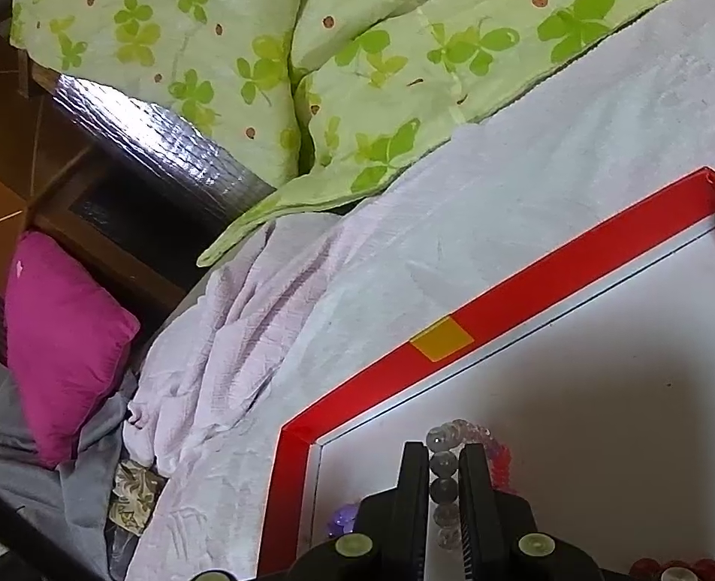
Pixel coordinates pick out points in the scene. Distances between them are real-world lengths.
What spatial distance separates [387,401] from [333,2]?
582mm

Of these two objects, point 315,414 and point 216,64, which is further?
point 216,64

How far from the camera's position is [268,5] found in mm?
587

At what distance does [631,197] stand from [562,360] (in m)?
0.097

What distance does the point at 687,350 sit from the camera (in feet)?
0.415

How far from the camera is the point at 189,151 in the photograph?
35.26 inches

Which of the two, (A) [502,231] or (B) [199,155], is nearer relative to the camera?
(A) [502,231]

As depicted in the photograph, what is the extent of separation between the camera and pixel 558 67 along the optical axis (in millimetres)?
352

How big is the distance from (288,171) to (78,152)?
536 millimetres

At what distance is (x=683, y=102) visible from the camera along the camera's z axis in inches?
8.08

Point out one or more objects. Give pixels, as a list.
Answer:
- clear bead bracelet [447,467]

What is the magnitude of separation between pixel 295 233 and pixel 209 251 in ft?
0.781

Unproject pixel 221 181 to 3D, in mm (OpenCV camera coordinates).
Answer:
(-294, -233, 935)

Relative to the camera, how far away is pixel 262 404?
0.437 m

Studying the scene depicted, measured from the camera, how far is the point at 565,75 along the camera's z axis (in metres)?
0.336

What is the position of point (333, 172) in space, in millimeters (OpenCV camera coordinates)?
(-33, -152, 582)

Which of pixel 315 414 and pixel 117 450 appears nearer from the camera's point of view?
pixel 315 414

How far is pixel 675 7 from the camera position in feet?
0.878
